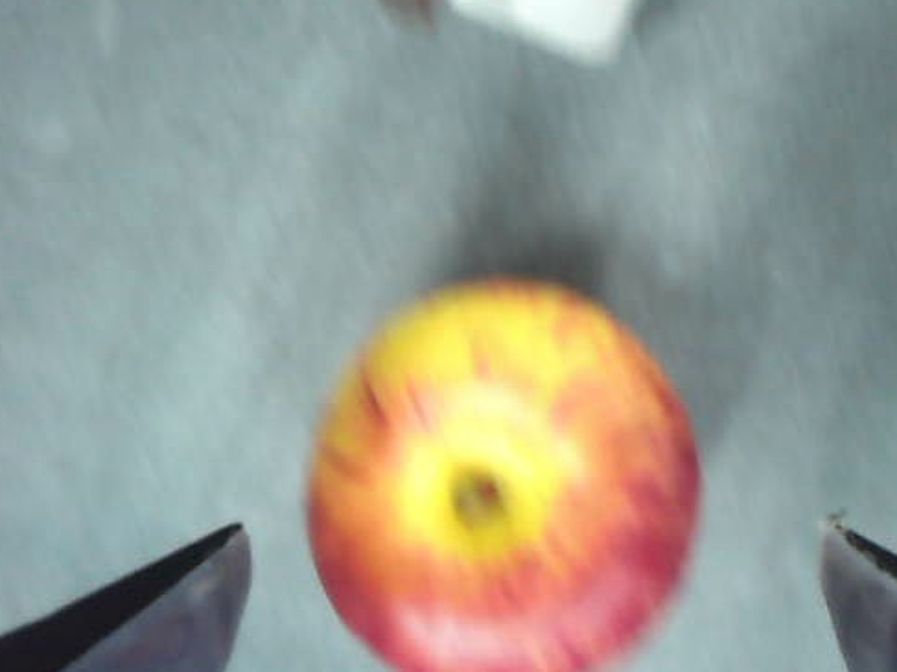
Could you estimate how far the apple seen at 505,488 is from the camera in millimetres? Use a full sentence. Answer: Relative to the camera, the apple seen at 505,488 sits at a depth of 137 millimetres.
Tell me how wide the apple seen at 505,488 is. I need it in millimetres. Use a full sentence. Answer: The true width of the apple seen at 505,488 is 70 millimetres.
